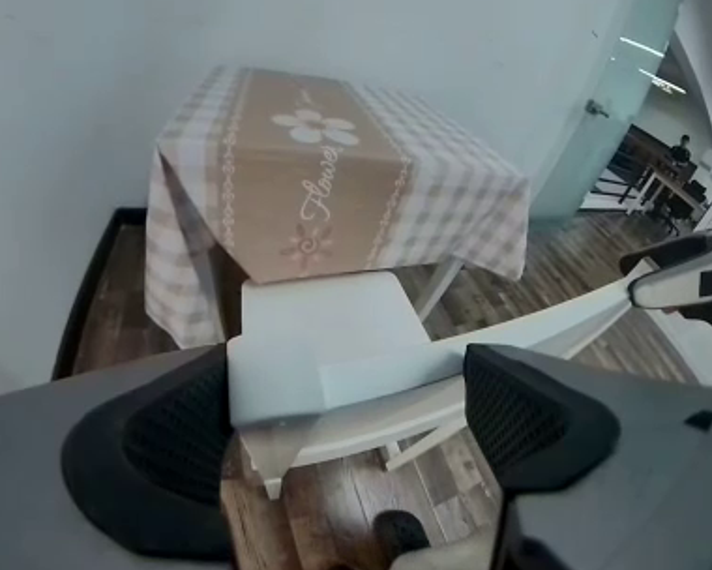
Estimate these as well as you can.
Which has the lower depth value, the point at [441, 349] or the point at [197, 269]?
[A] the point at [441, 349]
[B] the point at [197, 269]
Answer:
[A]
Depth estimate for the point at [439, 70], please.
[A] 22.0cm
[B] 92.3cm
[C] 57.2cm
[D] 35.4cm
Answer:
[B]
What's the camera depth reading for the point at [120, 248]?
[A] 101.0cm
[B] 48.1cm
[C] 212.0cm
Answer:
[A]
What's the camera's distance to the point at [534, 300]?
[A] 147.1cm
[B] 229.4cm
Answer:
[A]
